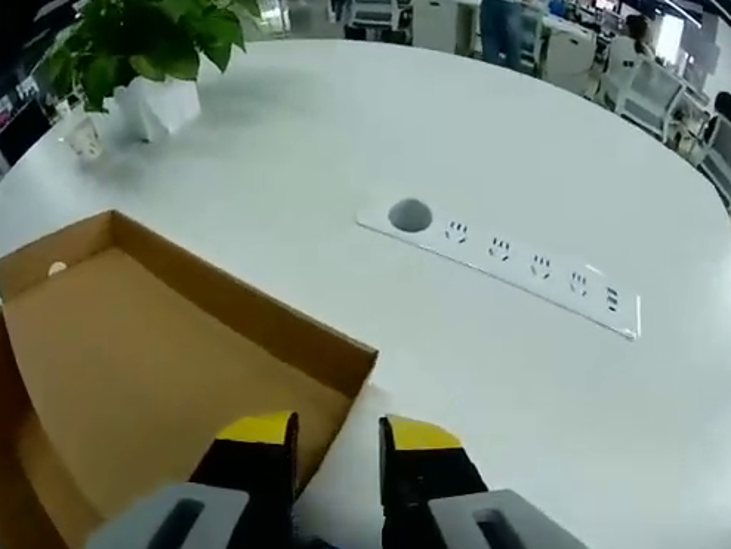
How distant is the white power strip located at (500, 267) from the box located at (147, 363) in cm? A rough figure will do. Digits only.
28
Report the depth value at the white power strip located at (500, 267). Report lengths in cm. A rough figure will do. Digits only.
25
the box located at (147, 363) vs the surface at (441, 311), which is further away
surface at (441, 311)
